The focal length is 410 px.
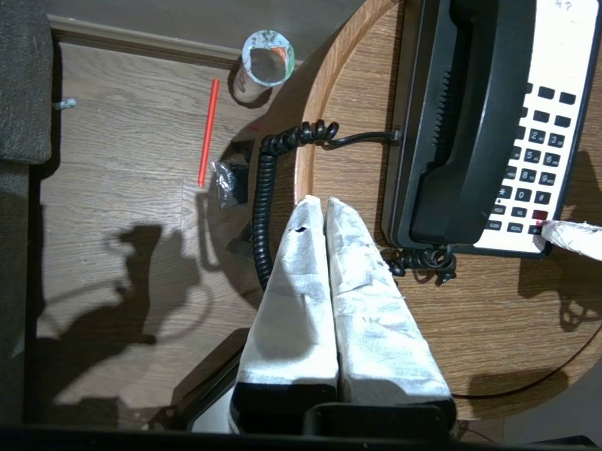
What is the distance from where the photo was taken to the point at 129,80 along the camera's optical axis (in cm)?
82.2

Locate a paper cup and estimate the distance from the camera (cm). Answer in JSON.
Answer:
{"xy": [264, 62], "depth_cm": 73.9}

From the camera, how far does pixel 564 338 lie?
15.74 inches

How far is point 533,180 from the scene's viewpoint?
31.9 cm

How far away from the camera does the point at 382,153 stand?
0.32m

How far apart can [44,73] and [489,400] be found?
734 mm

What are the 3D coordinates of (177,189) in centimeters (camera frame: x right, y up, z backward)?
(-27.0, 7.8, -85.8)

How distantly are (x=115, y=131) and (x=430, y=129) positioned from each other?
72.4 cm

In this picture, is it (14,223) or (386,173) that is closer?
(386,173)

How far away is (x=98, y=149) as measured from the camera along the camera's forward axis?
2.631 feet

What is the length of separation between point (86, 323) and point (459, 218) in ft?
2.57

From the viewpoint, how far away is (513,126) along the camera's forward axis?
259mm

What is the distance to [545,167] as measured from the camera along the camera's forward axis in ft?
1.06

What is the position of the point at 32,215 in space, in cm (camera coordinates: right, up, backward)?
(-52.8, 1.9, -75.8)

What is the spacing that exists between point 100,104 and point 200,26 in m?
0.27

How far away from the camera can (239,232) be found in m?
0.91

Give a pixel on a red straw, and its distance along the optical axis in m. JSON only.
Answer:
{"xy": [207, 132], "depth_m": 0.882}

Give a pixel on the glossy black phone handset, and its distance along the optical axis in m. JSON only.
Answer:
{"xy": [471, 112], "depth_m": 0.256}

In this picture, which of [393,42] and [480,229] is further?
[393,42]

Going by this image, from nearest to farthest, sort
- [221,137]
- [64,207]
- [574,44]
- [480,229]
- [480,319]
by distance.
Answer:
1. [480,229]
2. [574,44]
3. [480,319]
4. [64,207]
5. [221,137]
